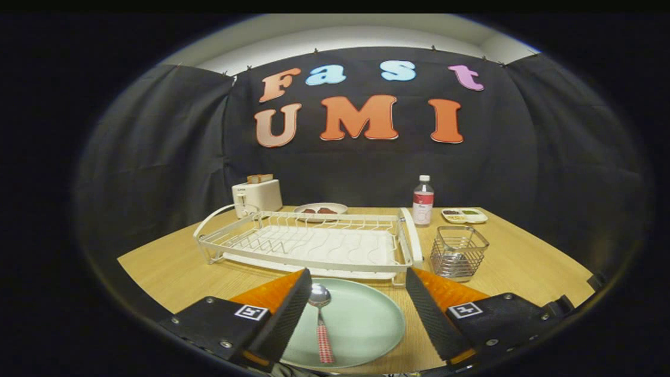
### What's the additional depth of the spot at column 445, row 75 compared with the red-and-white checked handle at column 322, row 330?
49.4cm

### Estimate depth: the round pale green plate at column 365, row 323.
18.3cm

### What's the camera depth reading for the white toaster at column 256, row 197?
65.3cm

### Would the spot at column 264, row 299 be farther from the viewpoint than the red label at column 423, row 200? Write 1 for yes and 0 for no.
0

